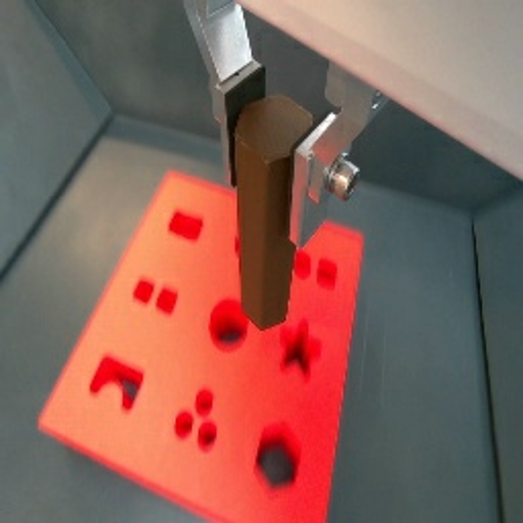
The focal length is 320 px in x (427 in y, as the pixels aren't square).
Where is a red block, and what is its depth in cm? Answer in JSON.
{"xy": [168, 385], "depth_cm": 26.7}
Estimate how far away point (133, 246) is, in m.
0.329
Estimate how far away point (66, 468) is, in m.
0.283
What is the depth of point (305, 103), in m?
0.404
